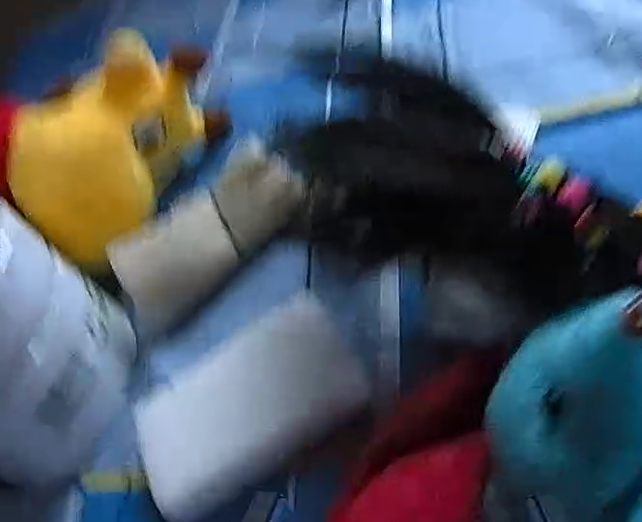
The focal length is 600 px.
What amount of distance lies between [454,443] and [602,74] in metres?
0.21

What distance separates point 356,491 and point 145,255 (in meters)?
0.17

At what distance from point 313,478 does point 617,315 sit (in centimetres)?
13.5

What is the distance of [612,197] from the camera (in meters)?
0.16

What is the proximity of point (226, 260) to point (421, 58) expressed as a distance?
0.17m

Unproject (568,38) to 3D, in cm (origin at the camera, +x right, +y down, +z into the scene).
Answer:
(13.2, -12.9, 29.6)

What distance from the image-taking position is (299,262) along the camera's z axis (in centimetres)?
28.7

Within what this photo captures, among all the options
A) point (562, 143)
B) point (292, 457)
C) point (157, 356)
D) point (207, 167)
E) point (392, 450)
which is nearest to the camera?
point (392, 450)

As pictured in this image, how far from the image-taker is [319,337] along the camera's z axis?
0.759ft

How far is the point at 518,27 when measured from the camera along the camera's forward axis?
0.32 meters

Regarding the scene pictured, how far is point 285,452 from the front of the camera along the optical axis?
214 millimetres

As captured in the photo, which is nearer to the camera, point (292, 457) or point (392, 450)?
point (392, 450)

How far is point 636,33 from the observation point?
271 millimetres

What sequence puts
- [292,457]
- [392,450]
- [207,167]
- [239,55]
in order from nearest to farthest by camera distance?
[392,450]
[292,457]
[207,167]
[239,55]

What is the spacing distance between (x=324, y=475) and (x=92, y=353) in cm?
14.1

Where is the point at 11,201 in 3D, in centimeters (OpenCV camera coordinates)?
(-18.1, -3.9, 31.3)

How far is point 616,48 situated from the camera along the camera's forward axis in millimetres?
273

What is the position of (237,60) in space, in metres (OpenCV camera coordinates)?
(-0.075, -0.173, 0.490)

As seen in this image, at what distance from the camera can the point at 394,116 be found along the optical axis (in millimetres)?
185

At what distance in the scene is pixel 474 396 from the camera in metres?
0.18

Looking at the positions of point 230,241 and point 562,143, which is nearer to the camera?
point 562,143

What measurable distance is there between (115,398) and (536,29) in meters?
0.31
